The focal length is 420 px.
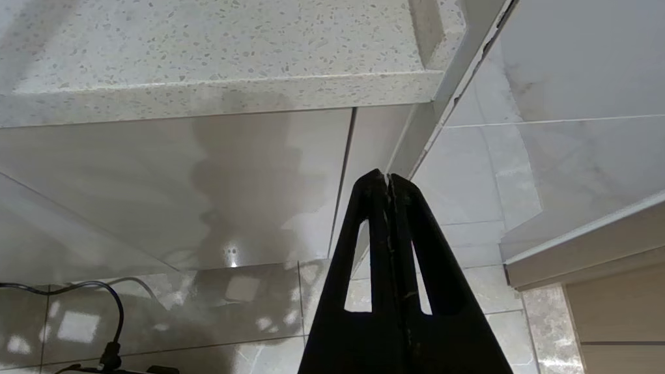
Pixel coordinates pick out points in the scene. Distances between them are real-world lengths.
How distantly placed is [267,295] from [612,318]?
86.7 cm

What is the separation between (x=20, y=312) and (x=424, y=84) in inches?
49.63

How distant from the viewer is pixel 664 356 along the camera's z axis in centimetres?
84.6

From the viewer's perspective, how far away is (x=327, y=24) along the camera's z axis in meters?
0.302

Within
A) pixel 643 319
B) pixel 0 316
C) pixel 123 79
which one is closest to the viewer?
pixel 123 79

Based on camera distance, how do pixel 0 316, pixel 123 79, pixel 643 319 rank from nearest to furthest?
pixel 123 79 → pixel 643 319 → pixel 0 316

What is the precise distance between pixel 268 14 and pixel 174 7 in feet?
0.214

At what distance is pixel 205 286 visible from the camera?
1.127 metres

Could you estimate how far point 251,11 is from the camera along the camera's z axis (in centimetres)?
30.3

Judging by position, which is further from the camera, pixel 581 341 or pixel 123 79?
pixel 581 341

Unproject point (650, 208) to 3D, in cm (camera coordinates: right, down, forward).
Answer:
(52.5, 3.6, 66.7)

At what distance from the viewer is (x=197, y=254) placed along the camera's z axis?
90.5cm

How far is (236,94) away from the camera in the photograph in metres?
0.299

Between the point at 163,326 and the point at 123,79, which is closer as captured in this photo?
the point at 123,79

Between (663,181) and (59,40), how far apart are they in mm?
716

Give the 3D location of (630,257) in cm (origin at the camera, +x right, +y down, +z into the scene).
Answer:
(53.8, 12.6, 72.8)

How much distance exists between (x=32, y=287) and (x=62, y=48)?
1.095 meters

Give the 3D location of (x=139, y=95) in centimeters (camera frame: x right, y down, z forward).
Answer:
(-12.9, -6.1, 28.7)

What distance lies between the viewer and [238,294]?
112.5cm

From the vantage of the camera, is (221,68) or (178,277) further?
(178,277)

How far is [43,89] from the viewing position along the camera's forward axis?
0.274 meters

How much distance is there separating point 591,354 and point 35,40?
1277mm

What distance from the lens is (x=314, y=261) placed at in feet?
3.776
